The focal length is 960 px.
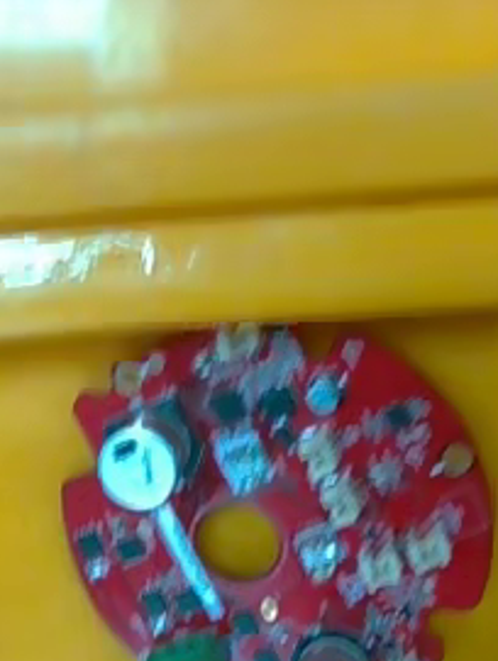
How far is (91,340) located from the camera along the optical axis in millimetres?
204

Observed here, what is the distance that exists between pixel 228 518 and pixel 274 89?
0.294 feet

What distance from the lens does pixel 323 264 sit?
0.139 metres

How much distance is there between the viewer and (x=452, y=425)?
19.4 cm

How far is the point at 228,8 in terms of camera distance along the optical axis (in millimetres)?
197

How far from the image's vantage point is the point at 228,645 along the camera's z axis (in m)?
0.208

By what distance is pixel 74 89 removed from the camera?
0.199m

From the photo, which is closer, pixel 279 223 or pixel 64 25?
pixel 279 223

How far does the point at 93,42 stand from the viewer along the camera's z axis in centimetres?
19.8

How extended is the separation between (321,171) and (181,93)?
0.231 feet

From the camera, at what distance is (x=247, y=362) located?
19.6cm

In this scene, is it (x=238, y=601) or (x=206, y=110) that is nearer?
(x=206, y=110)

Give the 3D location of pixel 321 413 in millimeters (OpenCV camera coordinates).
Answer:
(15, 17, 195)

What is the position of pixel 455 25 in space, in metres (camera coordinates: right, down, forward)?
(0.041, -0.060, 0.197)

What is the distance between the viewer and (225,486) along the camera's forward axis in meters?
0.202

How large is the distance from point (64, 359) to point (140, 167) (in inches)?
3.06

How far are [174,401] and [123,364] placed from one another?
0.013 metres

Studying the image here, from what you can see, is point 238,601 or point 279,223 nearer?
point 279,223

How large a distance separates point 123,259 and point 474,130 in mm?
52

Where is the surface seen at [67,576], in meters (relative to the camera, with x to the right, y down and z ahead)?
(-0.041, 0.056, 0.213)
